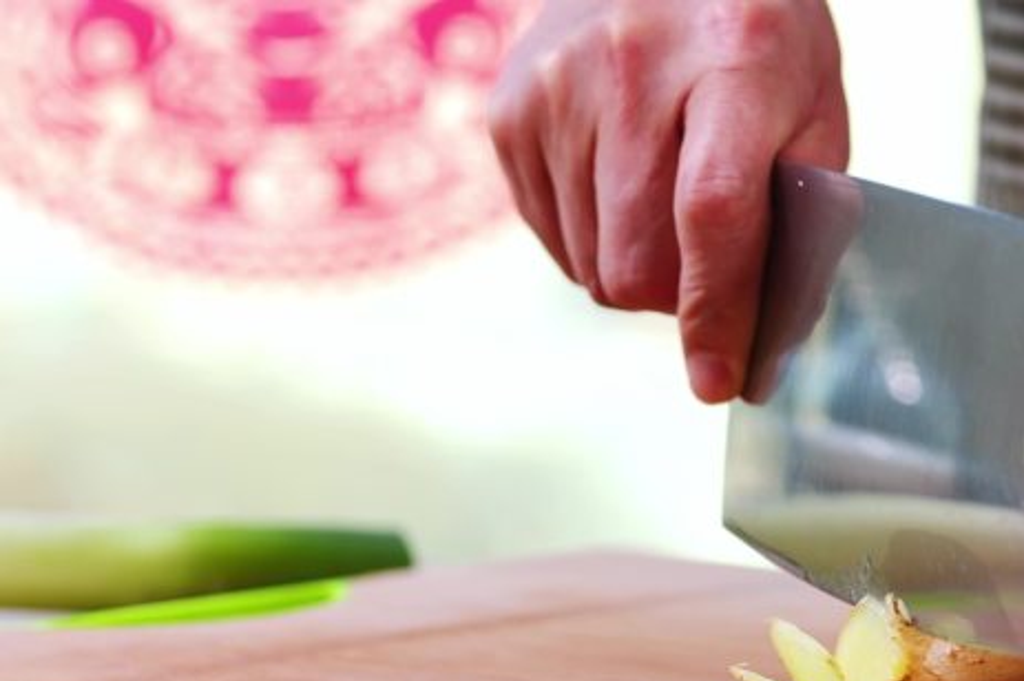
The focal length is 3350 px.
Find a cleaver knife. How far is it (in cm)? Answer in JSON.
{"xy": [918, 410], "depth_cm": 70.8}
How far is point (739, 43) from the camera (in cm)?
77.9
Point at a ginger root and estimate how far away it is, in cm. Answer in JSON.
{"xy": [967, 673], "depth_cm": 70.7}
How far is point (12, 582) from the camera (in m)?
0.98
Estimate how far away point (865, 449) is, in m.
0.74
